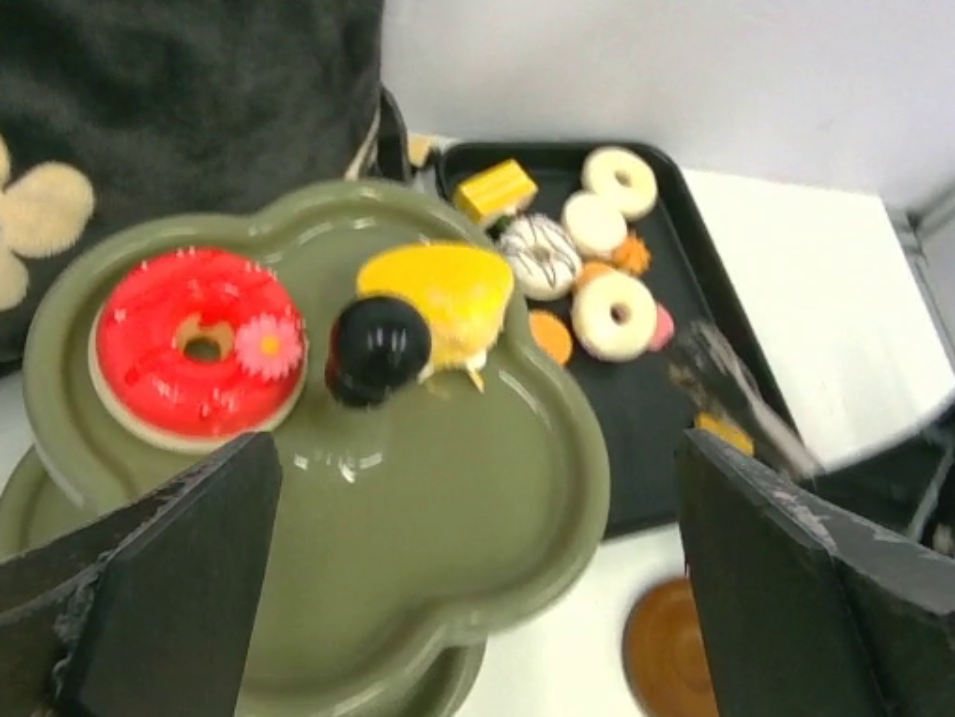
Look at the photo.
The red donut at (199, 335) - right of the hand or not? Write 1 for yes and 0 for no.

0

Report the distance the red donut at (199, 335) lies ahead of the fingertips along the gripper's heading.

9.2 centimeters

